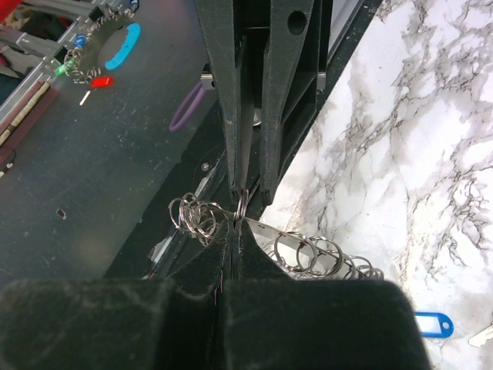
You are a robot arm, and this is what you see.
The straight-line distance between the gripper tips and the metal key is 0.282 m.
